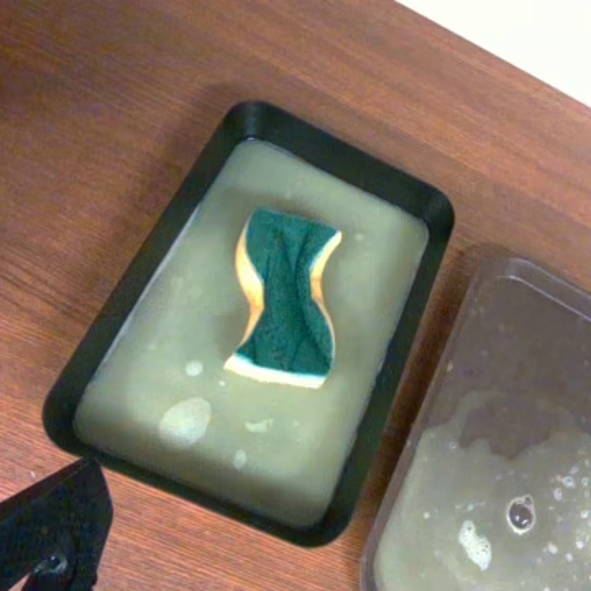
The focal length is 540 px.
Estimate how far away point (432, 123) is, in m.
0.494
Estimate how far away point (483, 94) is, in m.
0.525
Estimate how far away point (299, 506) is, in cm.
34.8
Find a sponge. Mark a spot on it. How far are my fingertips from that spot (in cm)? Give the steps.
Where the fingertips would meet: pixel (369, 485), depth ≈ 9.5 cm
Sponge: pixel (284, 247), depth ≈ 36.9 cm
Forward = object depth - fingertip depth = 36.9 - 9.5 = 27.4 cm
Right of the fingertips ≈ -6.1 cm
Down from the fingertips ≈ -6.8 cm
Straight-line distance = √(forward² + right² + down²) = √(27.4² + (-6.1)² + (-6.8)²) = 28.9 cm
